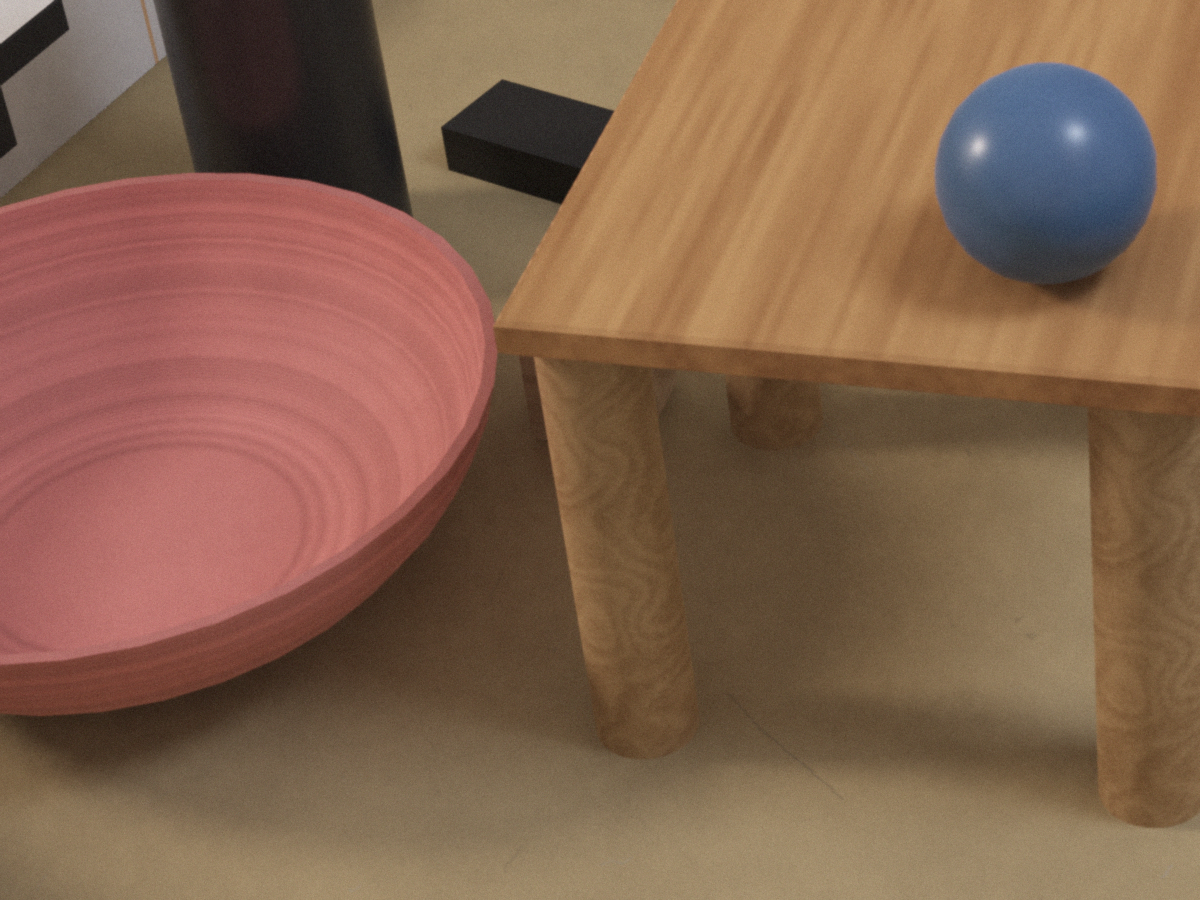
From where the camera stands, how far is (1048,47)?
2.015 ft

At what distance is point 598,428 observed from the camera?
1.880 ft

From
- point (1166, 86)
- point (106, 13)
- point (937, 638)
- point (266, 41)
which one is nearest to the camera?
point (1166, 86)

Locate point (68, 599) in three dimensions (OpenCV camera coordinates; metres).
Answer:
(-0.121, 0.034, 0.685)

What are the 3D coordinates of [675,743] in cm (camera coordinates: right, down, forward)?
(1.6, 6.1, 62.6)

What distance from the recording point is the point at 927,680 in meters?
0.635

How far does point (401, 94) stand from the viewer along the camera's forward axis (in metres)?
0.854

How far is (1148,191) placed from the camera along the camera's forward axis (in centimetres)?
53.2

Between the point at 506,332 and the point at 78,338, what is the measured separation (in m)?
0.212

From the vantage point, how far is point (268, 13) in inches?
28.39

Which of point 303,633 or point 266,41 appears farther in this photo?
point 266,41

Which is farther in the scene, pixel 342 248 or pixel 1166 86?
pixel 342 248

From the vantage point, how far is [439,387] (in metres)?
0.696

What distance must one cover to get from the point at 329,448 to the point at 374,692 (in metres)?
0.083

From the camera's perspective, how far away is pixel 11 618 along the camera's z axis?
682 millimetres

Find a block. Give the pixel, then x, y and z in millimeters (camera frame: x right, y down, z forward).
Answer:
[524,139], at (-20, -83, 800)

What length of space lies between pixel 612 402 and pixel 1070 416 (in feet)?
0.553

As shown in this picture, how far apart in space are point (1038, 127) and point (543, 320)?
0.327ft
